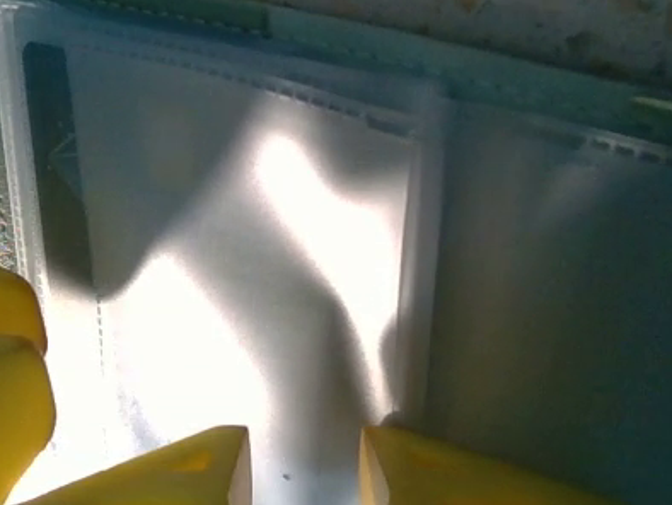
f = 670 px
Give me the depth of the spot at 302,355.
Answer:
Close to 9.7cm.
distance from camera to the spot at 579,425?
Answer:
It's roughly 7.9cm from the lens.
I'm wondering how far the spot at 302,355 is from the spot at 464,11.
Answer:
It comes to 5.2cm.
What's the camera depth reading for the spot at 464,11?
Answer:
About 7.2cm.
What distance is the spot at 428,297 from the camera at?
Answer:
It's 8.2cm away.
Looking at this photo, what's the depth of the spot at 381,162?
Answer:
About 7.9cm.
